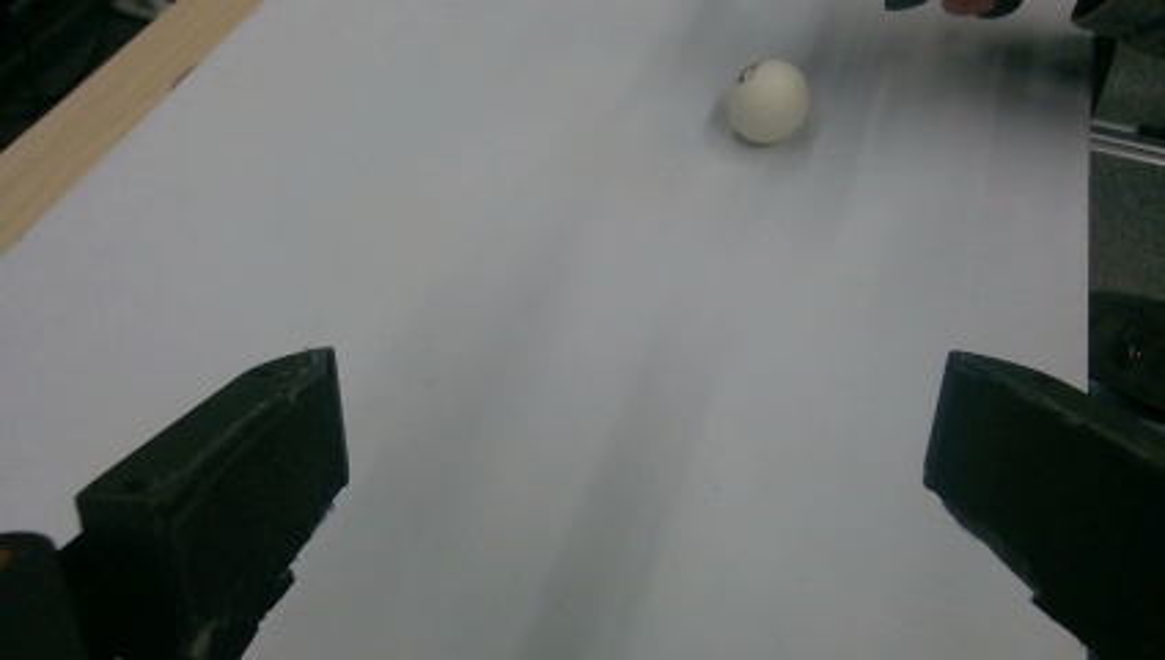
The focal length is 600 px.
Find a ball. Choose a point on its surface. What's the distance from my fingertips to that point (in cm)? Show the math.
Where the fingertips would meet: pixel (633, 370), depth ≈ 11.4 cm
Ball: pixel (767, 97), depth ≈ 28.9 cm
Ahead = object depth - fingertip depth = 28.9 - 11.4 = 17.5 cm
Right of the fingertips ≈ 8.0 cm
Down from the fingertips ≈ -12.0 cm
Straight-line distance = sqrt(ahead^2 + right^2 + down^2) = sqrt(17.5^2 + 8.0^2 + (-12.0)^2) = 22.7 cm
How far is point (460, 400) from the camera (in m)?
0.262
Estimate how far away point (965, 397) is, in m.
0.080
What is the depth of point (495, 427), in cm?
25.4
